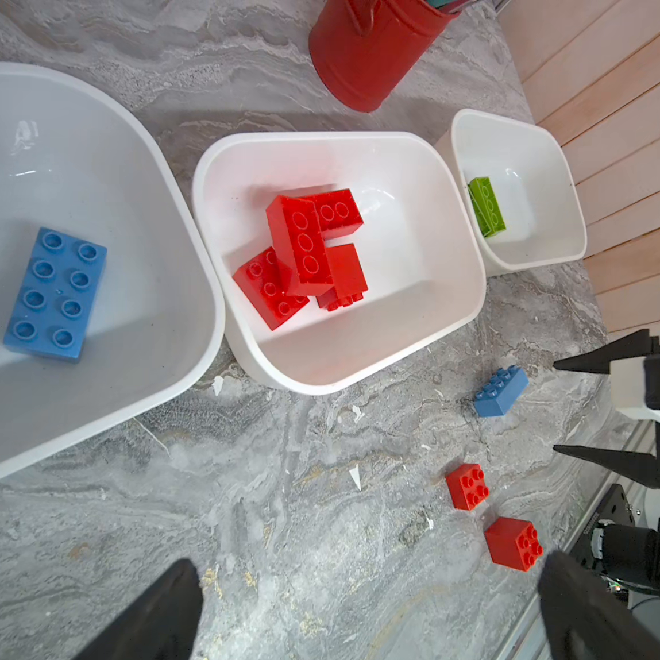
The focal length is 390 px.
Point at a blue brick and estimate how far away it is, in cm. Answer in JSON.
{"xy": [53, 307], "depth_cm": 20.6}
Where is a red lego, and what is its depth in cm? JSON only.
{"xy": [256, 276], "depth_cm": 27.1}
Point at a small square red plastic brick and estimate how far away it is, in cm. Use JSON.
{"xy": [513, 535], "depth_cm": 37.1}
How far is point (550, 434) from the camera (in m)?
0.49
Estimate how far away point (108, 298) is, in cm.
23.8
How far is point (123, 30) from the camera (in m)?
0.27
